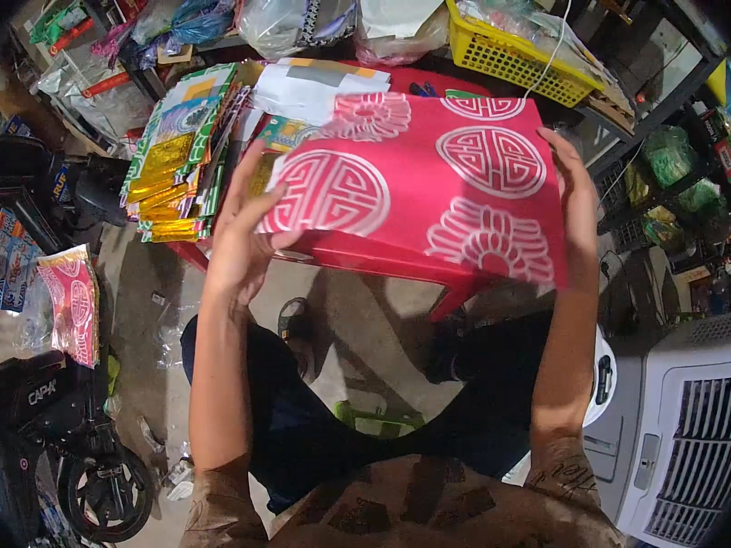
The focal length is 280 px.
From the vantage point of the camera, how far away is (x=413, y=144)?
1.009 ft

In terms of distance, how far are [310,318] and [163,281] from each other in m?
0.54

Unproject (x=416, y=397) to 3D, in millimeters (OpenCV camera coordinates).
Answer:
(152, 369, 774)

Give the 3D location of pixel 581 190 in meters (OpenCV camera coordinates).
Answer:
(0.241, -0.093, 0.236)

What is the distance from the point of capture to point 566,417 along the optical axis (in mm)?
261

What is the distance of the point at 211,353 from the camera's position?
0.809 ft

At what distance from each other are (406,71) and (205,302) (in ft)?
1.74

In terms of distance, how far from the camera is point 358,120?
1.092ft

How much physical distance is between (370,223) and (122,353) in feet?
3.52

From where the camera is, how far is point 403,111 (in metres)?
0.34

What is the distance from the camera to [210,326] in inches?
9.65

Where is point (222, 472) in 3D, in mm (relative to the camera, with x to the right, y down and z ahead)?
(-162, 227, 230)

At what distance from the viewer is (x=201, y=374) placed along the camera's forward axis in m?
0.25

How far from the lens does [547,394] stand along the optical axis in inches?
11.43

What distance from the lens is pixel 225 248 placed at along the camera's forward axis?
23.7 cm
